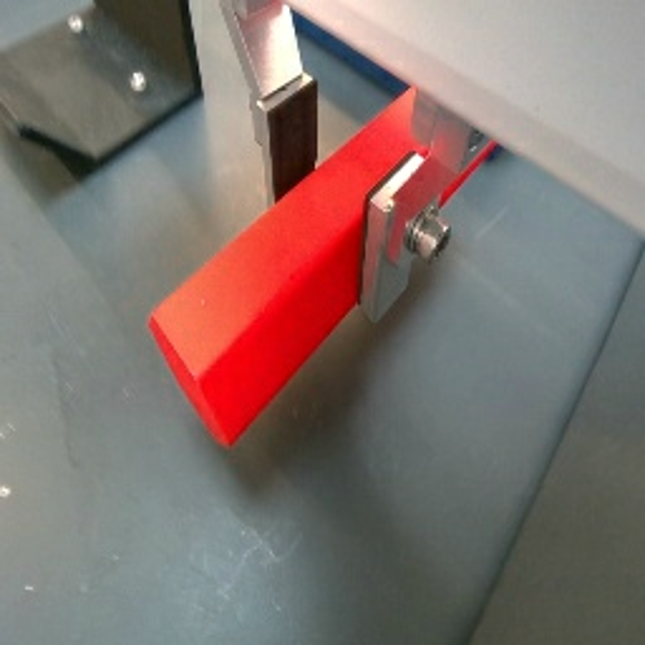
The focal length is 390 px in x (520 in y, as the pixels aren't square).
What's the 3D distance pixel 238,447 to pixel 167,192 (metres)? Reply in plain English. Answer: The real-world distance between pixel 238,447 and pixel 167,192 is approximately 0.122 m.
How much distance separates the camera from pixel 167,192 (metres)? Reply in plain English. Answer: Seen from the camera, pixel 167,192 lies at a depth of 0.220 m.
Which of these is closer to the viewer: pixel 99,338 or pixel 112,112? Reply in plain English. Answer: The nearer to the camera, of pixel 99,338 and pixel 112,112, is pixel 99,338.
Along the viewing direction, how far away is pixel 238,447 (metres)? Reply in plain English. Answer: From the lens, pixel 238,447 is about 0.160 m away.
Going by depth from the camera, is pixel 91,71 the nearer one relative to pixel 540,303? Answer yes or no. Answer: no
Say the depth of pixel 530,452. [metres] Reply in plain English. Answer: Pixel 530,452 sits 0.162 m from the camera.
